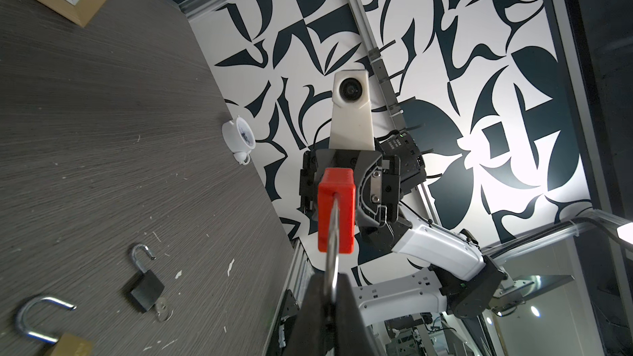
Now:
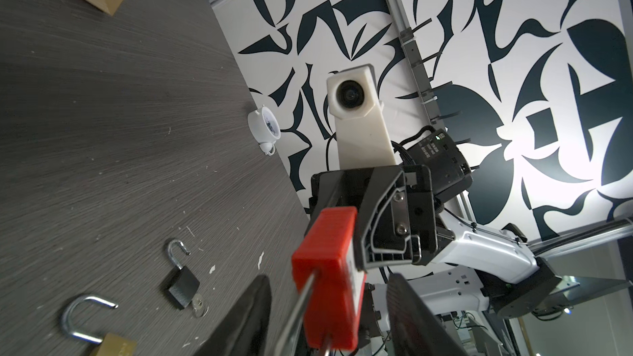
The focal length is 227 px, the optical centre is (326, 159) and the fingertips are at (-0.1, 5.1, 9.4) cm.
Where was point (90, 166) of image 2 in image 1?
[54, 171]
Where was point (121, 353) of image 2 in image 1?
[78, 352]
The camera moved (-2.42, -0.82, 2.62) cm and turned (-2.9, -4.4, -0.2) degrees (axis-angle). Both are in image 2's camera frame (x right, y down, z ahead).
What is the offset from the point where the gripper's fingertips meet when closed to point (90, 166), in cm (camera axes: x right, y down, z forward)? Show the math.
Same point in image 1: (54, 171)
Lens distortion: small
With the camera's turn undone = (54, 171) rotated by (2.9, 4.4, 0.2) degrees = (93, 158)
Parallax in y = 158 - 166 = -8 px, too small to triangulate
Depth ≈ 21.8 cm
Right of the camera = (x - centre x) * depth / focal length = (90 - 326) * 21.8 / 227 = -22.7 cm
Down from the camera = (y - centre y) * depth / focal length = (166 - 159) * 21.8 / 227 = 0.7 cm
From the fingertips = (right, down, depth) - fingertips = (-22.7, 0.7, 21.8) - (-0.1, 5.1, 9.4) = (-22.6, -4.4, 12.4) cm
Would the fingertips close on that exact spot? no
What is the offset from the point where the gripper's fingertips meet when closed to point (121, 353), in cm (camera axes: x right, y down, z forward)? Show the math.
Same point in image 1: (78, 352)
Lens distortion: small
With the camera's turn undone = (78, 352) rotated by (2.9, 4.4, 0.2) degrees = (121, 319)
Parallax in y = 319 - 353 = -34 px
Pixels from centre = 319 - 159 = 160 px
Depth = (focal length * move down - pixels from centre * move ahead) / parallax = (227 * (-0.82) - 160 * 2.62) / (-34) = (-186.14 - 419.2) / (-34) = -605.34 / (-34) = 17.8 cm
Right of the camera ≈ -16.2 cm
Down from the camera ≈ 14.3 cm
From the fingertips = (right, down, depth) - fingertips = (-16.2, 14.3, 17.8) - (-0.1, 5.1, 9.4) = (-16.1, 9.2, 8.4) cm
Would the fingertips close on that exact spot? no
